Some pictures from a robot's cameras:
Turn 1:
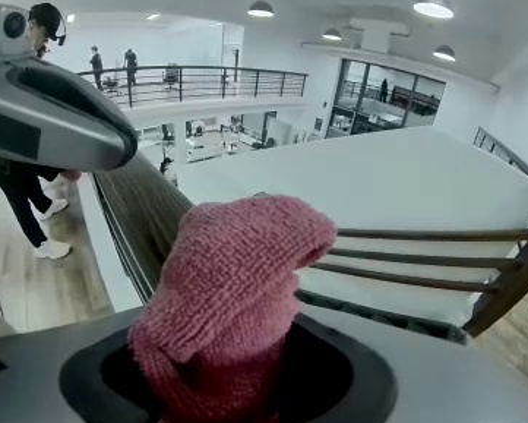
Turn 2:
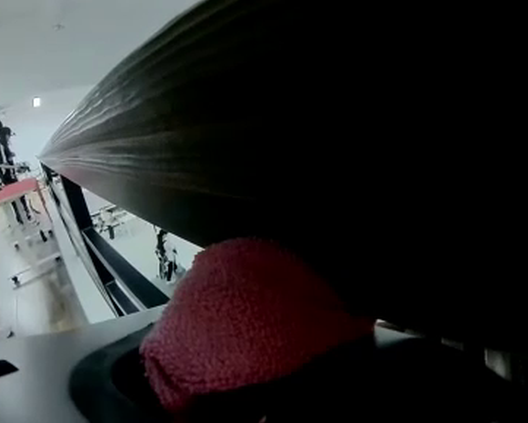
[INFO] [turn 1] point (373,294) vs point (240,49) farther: point (240,49)
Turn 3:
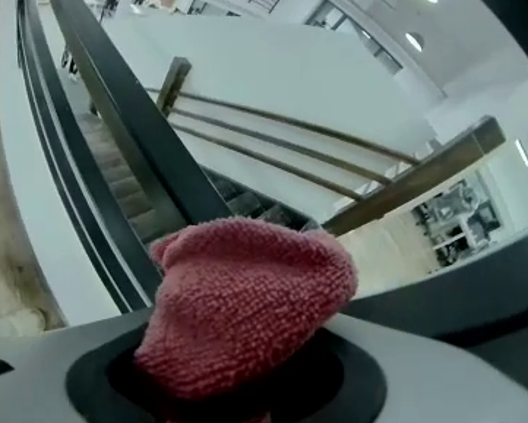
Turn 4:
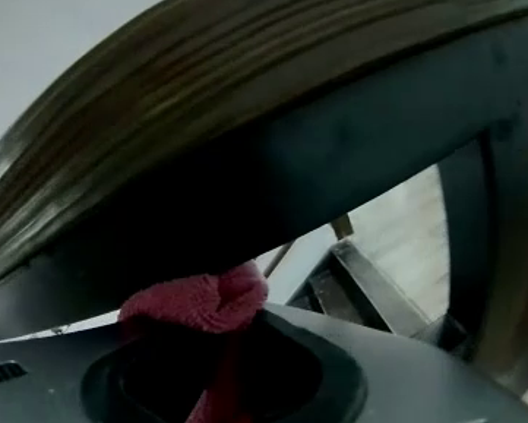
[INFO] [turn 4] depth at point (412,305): 0.99 meters
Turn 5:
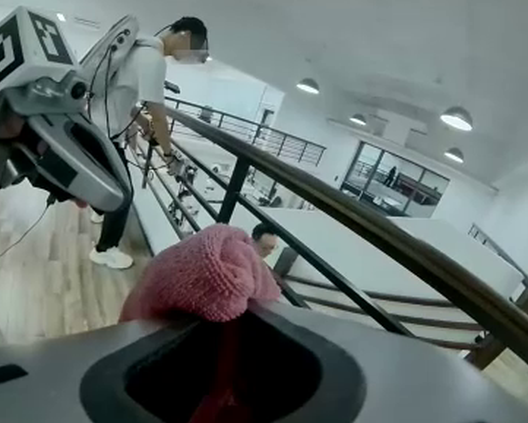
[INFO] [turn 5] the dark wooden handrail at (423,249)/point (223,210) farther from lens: point (223,210)
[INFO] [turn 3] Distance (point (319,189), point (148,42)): 2.71 meters
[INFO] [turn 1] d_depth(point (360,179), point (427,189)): 0.32 meters
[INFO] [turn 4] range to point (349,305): 1.38 meters
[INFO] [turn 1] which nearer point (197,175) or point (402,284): point (402,284)
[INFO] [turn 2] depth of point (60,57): 2.48 meters
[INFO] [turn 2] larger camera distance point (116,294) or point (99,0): point (99,0)
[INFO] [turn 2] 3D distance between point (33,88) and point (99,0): 2.12 meters
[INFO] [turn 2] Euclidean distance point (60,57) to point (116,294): 4.89 meters
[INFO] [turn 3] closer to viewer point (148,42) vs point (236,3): point (148,42)
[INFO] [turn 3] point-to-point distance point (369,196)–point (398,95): 0.67 meters
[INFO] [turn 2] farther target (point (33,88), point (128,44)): point (128,44)
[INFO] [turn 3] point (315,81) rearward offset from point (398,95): 0.22 meters
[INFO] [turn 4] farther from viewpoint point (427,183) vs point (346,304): point (427,183)
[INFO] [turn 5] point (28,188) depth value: 1.43 meters
